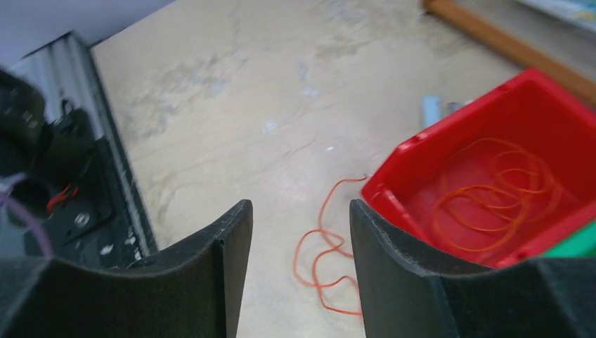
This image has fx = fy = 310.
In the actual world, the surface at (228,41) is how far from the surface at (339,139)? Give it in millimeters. 246 mm
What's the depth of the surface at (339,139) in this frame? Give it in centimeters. 35.8 cm
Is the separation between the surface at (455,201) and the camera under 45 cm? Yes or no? yes
